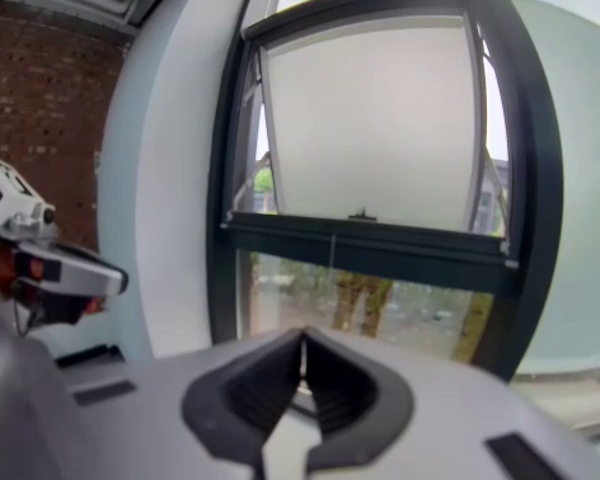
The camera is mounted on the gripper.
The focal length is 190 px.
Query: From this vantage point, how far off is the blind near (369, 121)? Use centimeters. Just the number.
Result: 59.2
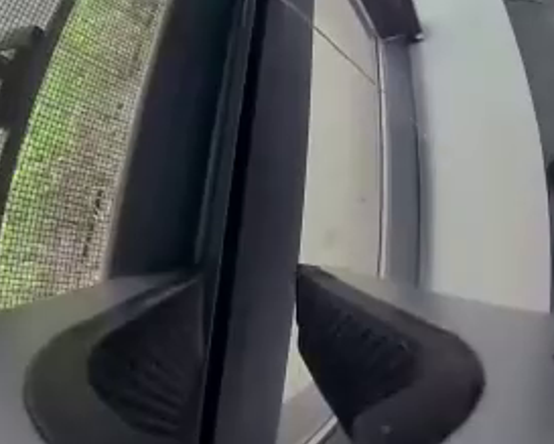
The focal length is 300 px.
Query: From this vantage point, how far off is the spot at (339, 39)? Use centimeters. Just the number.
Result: 63.4
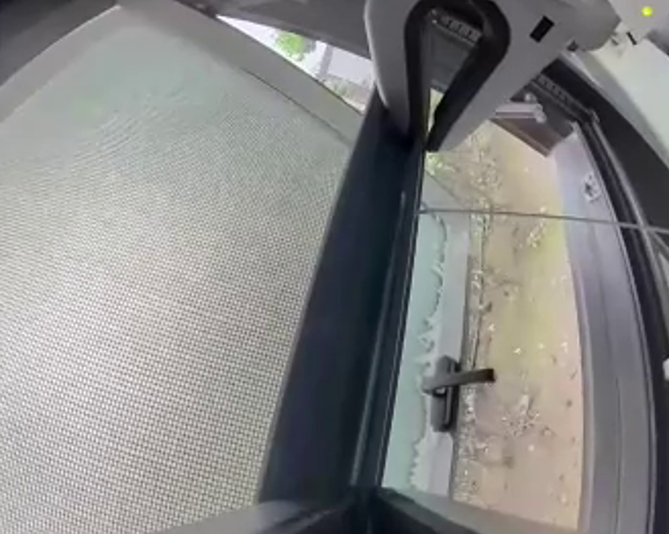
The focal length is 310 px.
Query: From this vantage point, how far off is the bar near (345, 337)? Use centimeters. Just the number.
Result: 11.6
